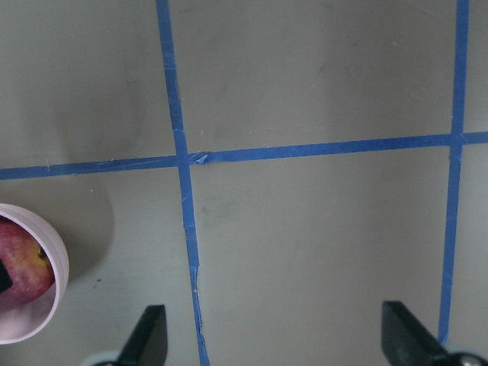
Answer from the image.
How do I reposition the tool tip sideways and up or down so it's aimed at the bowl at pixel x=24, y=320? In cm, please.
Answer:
Left: 20.2 centimeters and down: 7.3 centimeters.
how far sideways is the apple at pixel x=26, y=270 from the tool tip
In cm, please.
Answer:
Left: 17.9 centimeters.
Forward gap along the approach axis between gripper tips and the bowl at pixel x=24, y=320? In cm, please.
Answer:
13.2 centimeters.
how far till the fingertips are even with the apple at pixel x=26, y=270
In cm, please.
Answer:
10.4 centimeters.
